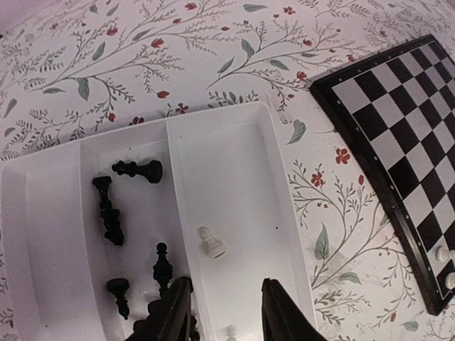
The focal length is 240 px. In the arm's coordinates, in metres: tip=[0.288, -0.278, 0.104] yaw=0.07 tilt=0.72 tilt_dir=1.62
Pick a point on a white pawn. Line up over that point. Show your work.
White pawn: at (215, 249)
Where the gripper would land: (224, 262)
Error right in the image ≈ -0.006 m
Error up in the image ≈ 0.011 m
Image right, in the arm's axes = (cos(yaw), sin(yaw)) = (cos(0.07), sin(0.07)) = (0.998, 0.070)
Image up, in the arm's axes = (-sin(yaw), cos(yaw)) = (-0.070, 0.998)
Move = error right × image right + error up × image up = -0.006 × (0.998, 0.070) + 0.011 × (-0.070, 0.998) = (-0.007, 0.011) m
Target = tip + move = (0.288, -0.278) + (-0.007, 0.011) = (0.281, -0.267) m
Length of the move = √((-0.007)² + 0.011²) = 0.013 m
Already lined up (within 0.02 m)? 0.013 < 0.02, so yes
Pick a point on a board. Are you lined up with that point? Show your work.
Board: at (389, 103)
Where the gripper would land: (224, 262)
Error right in the image ≈ 0.173 m
Error up in the image ≈ 0.145 m
Image right, in the arm's axes = (cos(yaw), sin(yaw)) = (cos(0.07), sin(0.07)) = (0.998, 0.070)
Image up, in the arm's axes = (-sin(yaw), cos(yaw)) = (-0.070, 0.998)
Move = error right × image right + error up × image up = 0.173 × (0.998, 0.070) + 0.145 × (-0.070, 0.998) = (0.163, 0.157) m
Target = tip + move = (0.288, -0.278) + (0.163, 0.157) = (0.451, -0.121) m
Length of the move = √(0.163² + 0.157²) = 0.226 m
Lined up (within 0.02 m)? 0.226 ≥ 0.02, so no
